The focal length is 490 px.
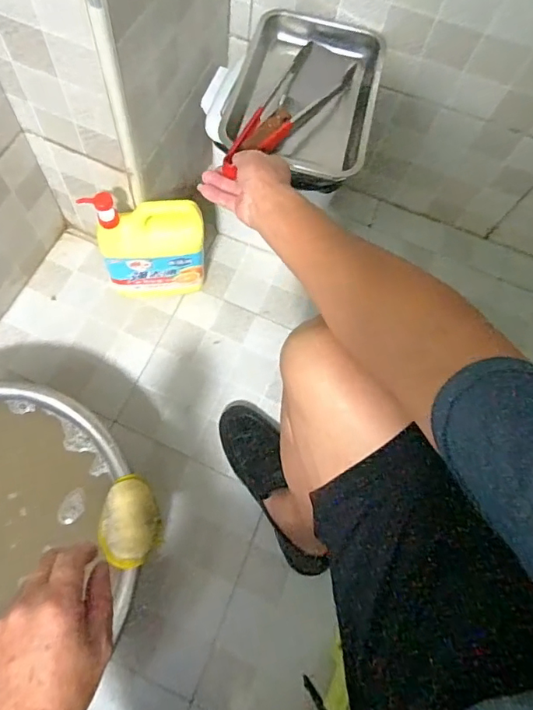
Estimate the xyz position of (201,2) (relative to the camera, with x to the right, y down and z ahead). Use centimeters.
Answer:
(-10.6, -57.4, 70.4)

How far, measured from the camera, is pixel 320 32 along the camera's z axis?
29.72 inches

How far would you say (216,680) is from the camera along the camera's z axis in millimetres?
851

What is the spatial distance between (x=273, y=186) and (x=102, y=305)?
0.61 metres

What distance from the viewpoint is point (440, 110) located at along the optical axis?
2.939 ft

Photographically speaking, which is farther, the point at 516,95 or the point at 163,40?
the point at 516,95

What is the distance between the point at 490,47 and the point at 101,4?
0.62m

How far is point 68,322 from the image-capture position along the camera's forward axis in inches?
38.43

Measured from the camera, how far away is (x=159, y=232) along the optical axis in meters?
0.77

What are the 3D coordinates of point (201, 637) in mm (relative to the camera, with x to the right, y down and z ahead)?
(-108, 439, 868)

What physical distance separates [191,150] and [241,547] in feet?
2.40

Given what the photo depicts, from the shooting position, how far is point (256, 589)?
89.3 cm

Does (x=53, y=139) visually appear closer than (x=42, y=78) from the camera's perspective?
No

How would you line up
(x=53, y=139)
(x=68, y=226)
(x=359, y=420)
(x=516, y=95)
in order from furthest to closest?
(x=68, y=226) > (x=516, y=95) > (x=53, y=139) > (x=359, y=420)

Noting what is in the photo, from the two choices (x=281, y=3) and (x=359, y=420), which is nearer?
(x=359, y=420)

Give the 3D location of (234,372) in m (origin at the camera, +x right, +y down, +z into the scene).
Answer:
(-0.065, 0.026, 0.970)

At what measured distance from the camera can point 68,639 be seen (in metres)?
0.39

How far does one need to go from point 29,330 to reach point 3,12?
593mm

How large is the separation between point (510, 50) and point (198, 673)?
3.631 feet

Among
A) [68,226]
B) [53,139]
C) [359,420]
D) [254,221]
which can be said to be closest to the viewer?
[359,420]

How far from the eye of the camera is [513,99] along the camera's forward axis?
2.736ft

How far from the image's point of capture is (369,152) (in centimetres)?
101.0

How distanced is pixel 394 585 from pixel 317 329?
0.22 m
